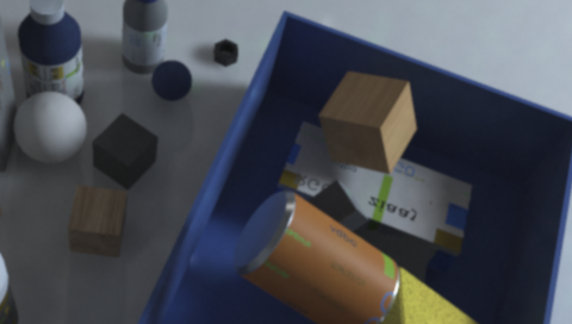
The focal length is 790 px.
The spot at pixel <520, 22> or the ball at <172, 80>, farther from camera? The spot at pixel <520, 22>, I'd say.
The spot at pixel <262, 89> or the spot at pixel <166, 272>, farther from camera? The spot at pixel <262, 89>, I'd say.
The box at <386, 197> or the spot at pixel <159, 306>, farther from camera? The box at <386, 197>, I'd say.
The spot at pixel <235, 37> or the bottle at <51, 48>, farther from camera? The spot at pixel <235, 37>, I'd say.
